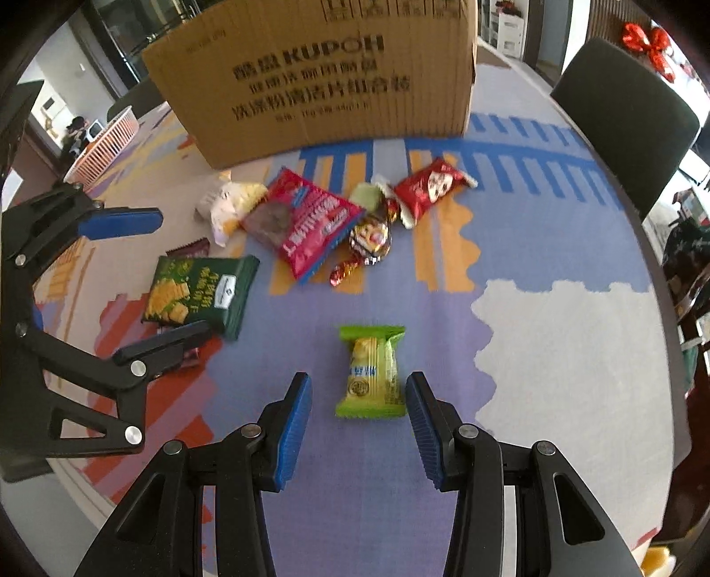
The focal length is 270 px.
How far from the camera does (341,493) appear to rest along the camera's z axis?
0.112 meters

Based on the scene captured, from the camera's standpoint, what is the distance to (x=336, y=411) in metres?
0.117

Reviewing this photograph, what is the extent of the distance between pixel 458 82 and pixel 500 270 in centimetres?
13.6

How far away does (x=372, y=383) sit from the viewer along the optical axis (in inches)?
4.66

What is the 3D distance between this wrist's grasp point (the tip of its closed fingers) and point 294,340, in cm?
4.3

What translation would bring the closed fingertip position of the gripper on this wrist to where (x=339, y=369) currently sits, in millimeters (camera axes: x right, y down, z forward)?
(-11, -4, 6)

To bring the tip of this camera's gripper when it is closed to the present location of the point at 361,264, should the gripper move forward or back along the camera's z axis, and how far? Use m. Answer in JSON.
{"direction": "forward", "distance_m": 0.024}

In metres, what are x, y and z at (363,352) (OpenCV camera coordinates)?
(0.002, 0.021, 0.122)

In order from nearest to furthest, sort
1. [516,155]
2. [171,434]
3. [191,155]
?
1. [171,434]
2. [516,155]
3. [191,155]

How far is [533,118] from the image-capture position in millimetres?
192

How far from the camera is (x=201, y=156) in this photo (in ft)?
0.790

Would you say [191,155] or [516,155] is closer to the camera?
[516,155]

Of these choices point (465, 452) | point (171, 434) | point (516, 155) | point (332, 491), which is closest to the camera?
point (465, 452)

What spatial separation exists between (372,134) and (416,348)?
16.9 cm

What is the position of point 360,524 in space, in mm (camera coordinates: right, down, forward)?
(1, 108, 103)

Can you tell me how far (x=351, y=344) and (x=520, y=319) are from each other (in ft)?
0.300

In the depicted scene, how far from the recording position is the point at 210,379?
0.144 metres

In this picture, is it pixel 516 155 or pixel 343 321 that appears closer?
pixel 343 321

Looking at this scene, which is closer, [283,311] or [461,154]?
[283,311]

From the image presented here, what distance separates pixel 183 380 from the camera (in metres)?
0.146

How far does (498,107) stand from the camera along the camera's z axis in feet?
0.663

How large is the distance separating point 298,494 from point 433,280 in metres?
0.135

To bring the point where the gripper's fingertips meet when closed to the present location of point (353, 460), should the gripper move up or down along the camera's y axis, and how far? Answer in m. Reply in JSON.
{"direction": "down", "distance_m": 0.038}

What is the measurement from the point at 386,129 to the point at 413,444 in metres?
0.216

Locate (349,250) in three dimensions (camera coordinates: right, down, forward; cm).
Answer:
(-0.6, -3.2, 15.7)

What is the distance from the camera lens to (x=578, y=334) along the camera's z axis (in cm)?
12.0

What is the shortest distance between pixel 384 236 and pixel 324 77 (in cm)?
12.5
